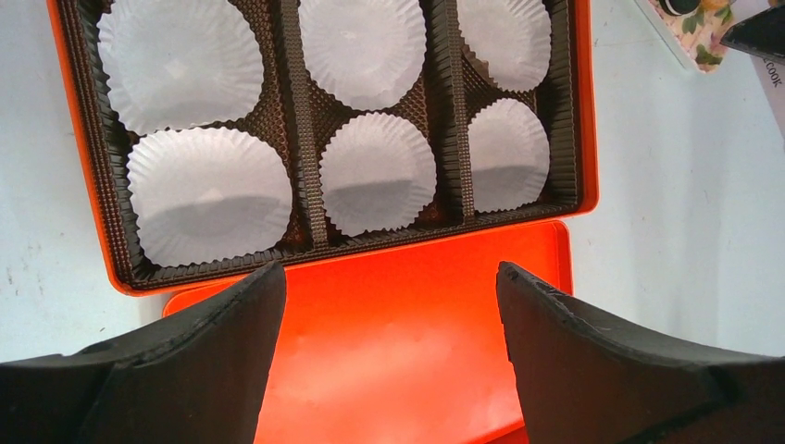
In a coordinate system for this image where y increases upward, would the liners at pixel (377, 173) get a lower y value than the lid at pixel (388, 369)? no
If a waterline drawn on the image rose steadily from its bottom edge, which of the lid at pixel (388, 369) or the liners at pixel (377, 173) would it reach last? the liners
